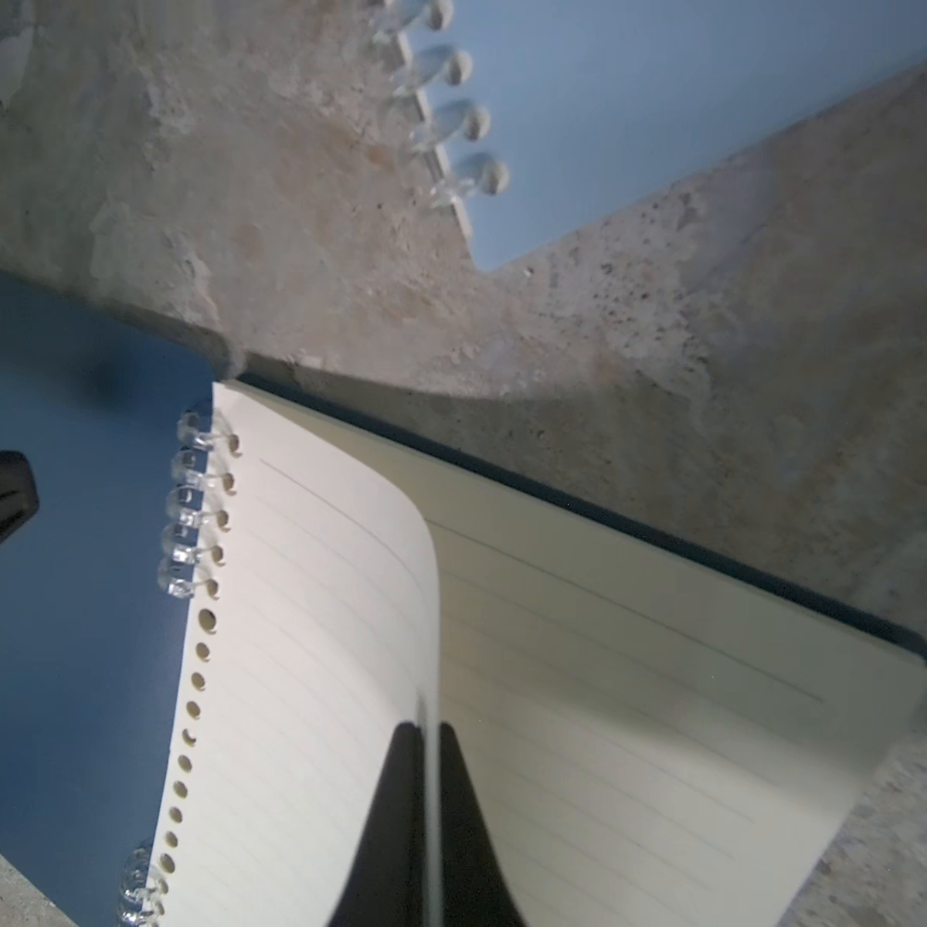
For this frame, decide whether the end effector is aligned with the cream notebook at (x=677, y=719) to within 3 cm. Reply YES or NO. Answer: NO
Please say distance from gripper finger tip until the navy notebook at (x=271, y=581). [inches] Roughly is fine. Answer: approx. 2 in
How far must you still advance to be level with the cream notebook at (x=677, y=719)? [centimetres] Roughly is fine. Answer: approx. 1 cm
